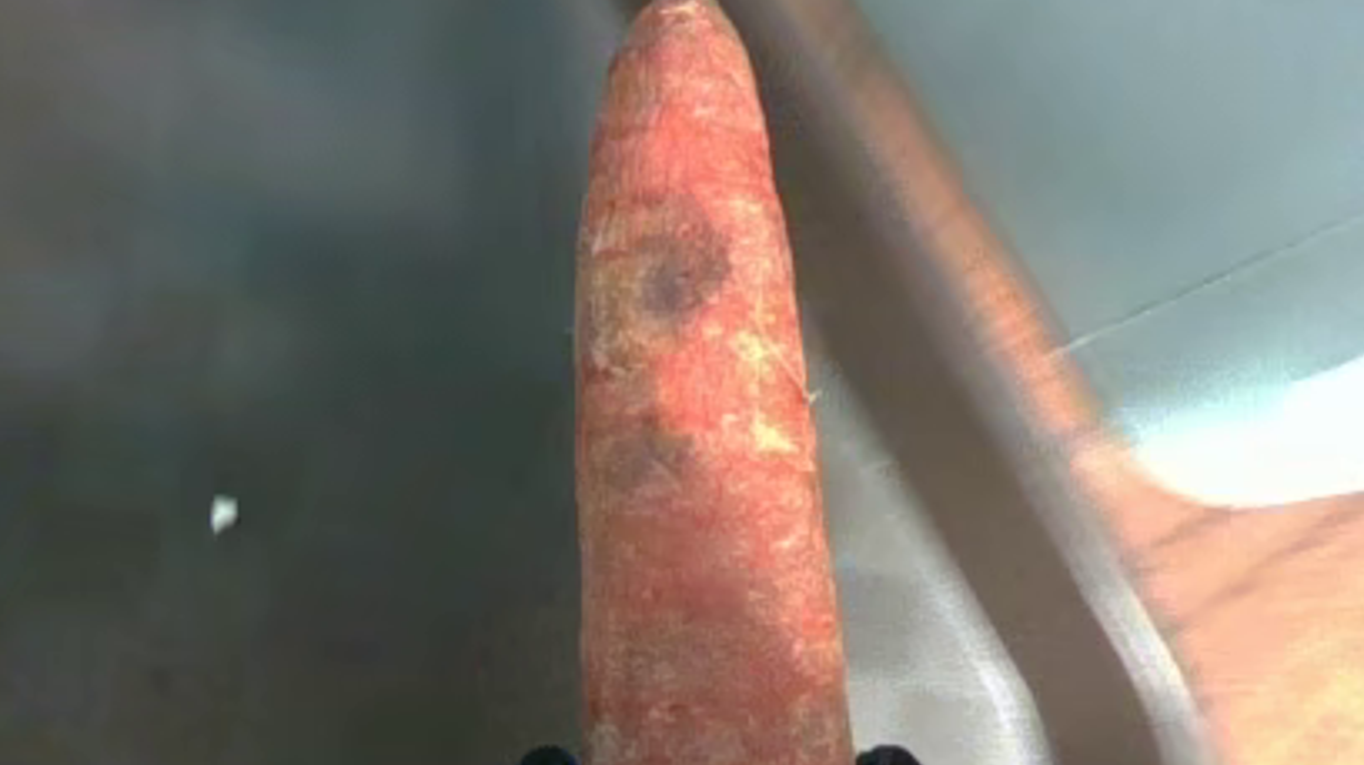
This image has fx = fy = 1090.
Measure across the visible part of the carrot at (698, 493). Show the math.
True span ≈ 1.9 cm
Endpoints: (581, 494), (818, 492)
Span in pixels = √((818 − 581)² + (494 − 492)²) = 237 px
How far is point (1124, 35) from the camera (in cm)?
14.0
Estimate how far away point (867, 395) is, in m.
0.135
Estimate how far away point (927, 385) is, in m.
0.131
